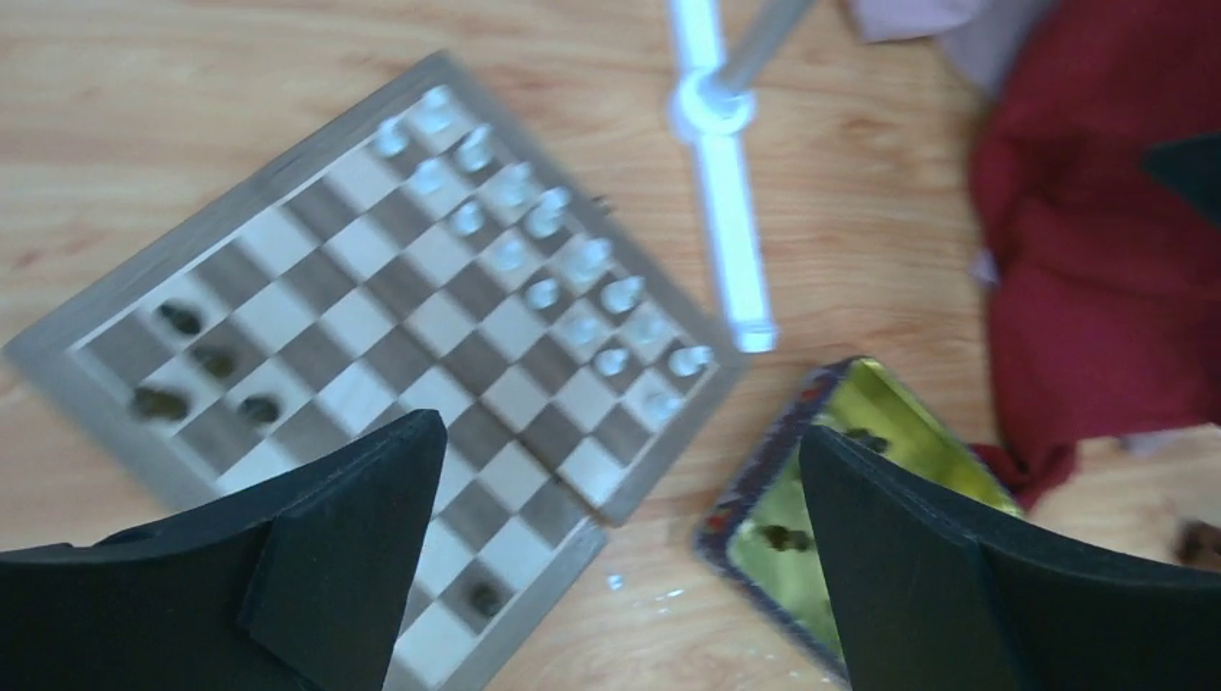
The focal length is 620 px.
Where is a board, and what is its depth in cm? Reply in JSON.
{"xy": [337, 305], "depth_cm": 34.4}
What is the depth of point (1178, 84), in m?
0.45
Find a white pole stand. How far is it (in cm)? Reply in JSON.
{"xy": [714, 100], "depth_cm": 43.8}
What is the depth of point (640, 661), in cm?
38.2
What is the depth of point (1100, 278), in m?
0.46
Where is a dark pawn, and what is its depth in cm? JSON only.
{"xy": [159, 403], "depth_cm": 30.9}
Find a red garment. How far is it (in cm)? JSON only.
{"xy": [1105, 310], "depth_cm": 47.3}
